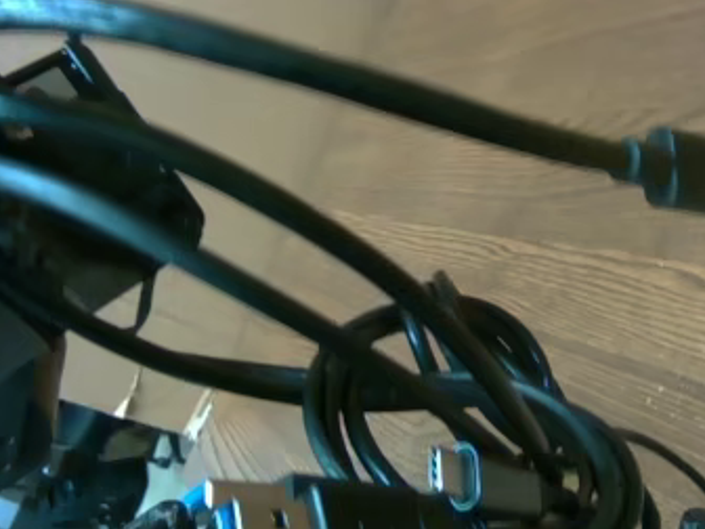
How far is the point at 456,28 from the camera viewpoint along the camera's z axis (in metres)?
0.86

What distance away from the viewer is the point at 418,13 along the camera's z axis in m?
0.97

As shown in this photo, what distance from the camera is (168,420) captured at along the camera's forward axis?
40.06 inches

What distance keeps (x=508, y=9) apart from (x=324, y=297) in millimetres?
401

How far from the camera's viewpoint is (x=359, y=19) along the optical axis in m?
1.08

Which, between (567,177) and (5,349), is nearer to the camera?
(5,349)

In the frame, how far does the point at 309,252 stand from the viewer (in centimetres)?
95.0

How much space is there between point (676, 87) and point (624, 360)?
0.719 ft

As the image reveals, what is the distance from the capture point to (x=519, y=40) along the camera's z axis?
71.8cm

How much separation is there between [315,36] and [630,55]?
0.60 metres

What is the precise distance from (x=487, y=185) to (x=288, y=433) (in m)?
0.36

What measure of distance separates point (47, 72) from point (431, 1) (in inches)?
32.87

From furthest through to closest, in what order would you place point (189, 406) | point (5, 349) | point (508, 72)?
point (189, 406) → point (508, 72) → point (5, 349)

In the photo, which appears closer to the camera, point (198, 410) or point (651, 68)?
point (651, 68)

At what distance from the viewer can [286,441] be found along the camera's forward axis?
789 mm

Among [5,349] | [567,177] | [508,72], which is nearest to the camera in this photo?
[5,349]

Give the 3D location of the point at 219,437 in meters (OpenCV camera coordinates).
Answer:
(-0.178, 0.236, 0.952)

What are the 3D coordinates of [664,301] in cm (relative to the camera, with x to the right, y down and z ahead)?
(20.8, 2.4, 43.1)

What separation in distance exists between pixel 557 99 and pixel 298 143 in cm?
52.1

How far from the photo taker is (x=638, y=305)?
0.45m

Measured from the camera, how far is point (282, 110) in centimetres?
104.7

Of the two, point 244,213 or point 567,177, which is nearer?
point 567,177

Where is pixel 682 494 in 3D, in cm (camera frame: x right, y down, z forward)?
(19.1, 13.3, 36.7)
